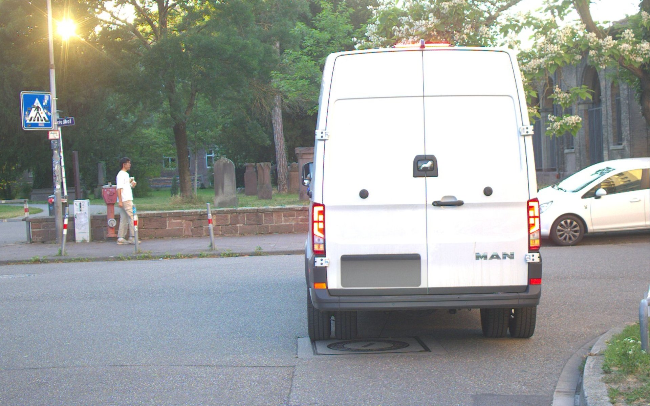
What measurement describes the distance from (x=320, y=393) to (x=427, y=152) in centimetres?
222

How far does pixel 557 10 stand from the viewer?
2373 centimetres

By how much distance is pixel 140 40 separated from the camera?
4223cm

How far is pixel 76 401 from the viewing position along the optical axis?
8.03 meters

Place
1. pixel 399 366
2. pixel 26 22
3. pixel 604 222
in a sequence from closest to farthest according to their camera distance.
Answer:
pixel 399 366 → pixel 604 222 → pixel 26 22

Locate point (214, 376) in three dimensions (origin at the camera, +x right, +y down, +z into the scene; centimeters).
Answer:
(-84, 136, 898)

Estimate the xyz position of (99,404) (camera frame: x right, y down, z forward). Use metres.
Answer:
(-1.53, 1.40, 7.94)

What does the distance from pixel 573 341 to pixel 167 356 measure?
3697 mm

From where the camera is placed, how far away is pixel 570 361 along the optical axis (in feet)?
31.6

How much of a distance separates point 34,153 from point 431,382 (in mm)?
60736

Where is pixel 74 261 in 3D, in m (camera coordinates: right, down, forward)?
(-4.86, 1.21, 22.66)

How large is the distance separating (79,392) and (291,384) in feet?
5.11

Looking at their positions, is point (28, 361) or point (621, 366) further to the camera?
point (28, 361)

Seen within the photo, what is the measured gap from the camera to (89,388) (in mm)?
8407

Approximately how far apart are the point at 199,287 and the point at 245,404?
26.1 ft

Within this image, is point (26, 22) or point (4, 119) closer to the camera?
point (26, 22)

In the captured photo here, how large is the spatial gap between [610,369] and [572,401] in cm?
59

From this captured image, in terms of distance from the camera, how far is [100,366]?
9.44 metres

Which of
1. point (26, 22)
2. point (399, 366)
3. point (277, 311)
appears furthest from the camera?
point (26, 22)

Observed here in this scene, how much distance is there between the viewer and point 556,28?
23.0 m

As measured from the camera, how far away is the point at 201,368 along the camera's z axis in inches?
364

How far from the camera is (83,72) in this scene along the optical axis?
41698mm
